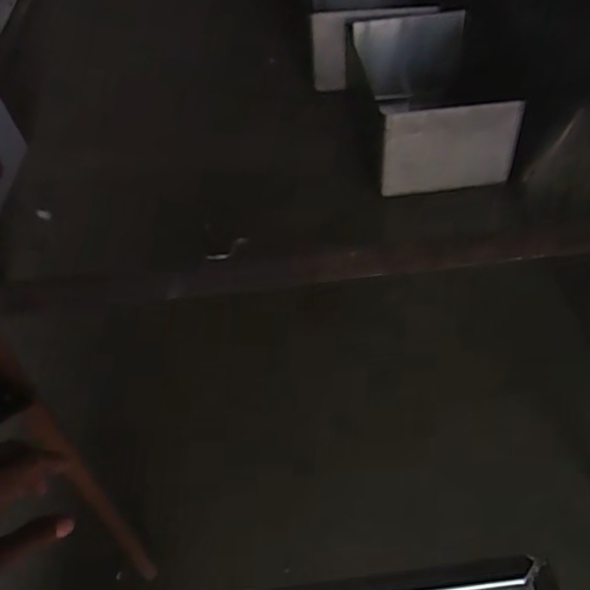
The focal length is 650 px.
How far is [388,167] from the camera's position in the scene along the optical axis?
1776 millimetres

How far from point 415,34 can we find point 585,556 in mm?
1519

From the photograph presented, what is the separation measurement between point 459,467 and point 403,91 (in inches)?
52.06

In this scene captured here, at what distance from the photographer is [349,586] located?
1.249ft

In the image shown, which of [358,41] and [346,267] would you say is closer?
[346,267]

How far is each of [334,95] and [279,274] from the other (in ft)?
5.96

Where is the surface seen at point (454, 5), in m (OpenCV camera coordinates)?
(0.470, -0.856, 1.946)

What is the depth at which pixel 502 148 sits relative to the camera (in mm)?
1702

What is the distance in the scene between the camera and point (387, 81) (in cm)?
219.3

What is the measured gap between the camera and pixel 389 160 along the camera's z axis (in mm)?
1757

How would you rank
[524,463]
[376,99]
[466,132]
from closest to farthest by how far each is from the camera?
[524,463], [466,132], [376,99]

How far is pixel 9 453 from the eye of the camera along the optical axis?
0.51 meters

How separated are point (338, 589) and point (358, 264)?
30.5 cm

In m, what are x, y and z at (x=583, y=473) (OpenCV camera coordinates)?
(0.593, 0.368, 1.340)

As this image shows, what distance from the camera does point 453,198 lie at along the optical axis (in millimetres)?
1848

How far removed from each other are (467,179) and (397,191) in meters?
0.19

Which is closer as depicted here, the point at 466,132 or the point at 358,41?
the point at 466,132

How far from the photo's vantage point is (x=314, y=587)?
381 millimetres

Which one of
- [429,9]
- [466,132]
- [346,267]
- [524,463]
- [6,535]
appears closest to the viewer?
[6,535]

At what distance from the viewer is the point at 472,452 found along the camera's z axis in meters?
1.44

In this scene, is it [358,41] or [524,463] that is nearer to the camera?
[524,463]

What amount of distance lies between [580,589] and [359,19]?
1.66 meters

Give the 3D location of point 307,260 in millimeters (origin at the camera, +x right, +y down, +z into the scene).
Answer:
(12, -32, 609)
